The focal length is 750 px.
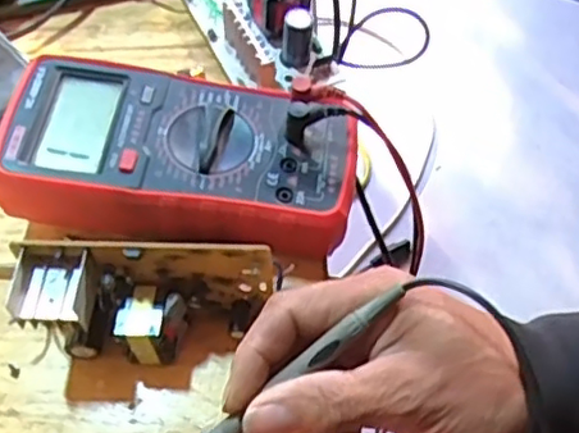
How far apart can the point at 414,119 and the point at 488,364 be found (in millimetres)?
852

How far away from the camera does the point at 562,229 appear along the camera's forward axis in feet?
3.428

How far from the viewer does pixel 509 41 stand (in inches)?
47.63

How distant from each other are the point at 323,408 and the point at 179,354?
0.104 metres

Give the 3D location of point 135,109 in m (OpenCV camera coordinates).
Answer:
(-0.081, -0.056, 0.401)

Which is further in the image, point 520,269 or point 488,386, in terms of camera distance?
point 520,269

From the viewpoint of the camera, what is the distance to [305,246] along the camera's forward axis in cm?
39.6

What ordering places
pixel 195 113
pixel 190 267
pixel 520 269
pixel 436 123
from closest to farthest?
pixel 190 267
pixel 195 113
pixel 520 269
pixel 436 123

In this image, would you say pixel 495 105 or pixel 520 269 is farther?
pixel 495 105

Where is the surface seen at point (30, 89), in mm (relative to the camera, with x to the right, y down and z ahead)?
(-136, -67, 404)

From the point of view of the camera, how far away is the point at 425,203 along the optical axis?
106.2 centimetres

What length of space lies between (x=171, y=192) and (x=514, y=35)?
0.984 m

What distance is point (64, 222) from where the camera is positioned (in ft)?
1.300

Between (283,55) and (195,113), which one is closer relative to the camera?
(195,113)

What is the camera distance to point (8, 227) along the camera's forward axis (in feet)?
1.393

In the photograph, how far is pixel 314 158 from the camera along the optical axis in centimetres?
39.6

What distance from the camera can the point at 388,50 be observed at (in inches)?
47.62

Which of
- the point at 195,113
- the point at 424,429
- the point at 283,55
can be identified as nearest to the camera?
the point at 424,429

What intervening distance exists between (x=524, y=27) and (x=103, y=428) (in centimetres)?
107.5

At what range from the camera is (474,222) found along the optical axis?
1045 mm

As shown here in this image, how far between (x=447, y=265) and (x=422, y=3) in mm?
498

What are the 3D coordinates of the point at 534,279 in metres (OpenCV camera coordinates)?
(0.327, 0.085, 0.989)

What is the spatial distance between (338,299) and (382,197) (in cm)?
78.7
